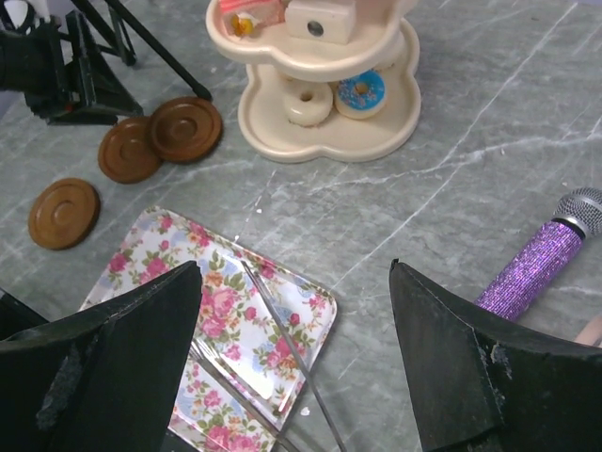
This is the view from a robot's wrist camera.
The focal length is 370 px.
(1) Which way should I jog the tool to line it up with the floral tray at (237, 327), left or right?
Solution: left
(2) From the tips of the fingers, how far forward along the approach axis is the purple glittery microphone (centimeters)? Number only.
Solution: 14.4
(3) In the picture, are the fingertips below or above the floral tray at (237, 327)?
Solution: above
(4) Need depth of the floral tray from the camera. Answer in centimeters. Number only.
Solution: 43.8
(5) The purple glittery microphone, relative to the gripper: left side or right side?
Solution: right
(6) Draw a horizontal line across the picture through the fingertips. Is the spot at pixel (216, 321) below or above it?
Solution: below
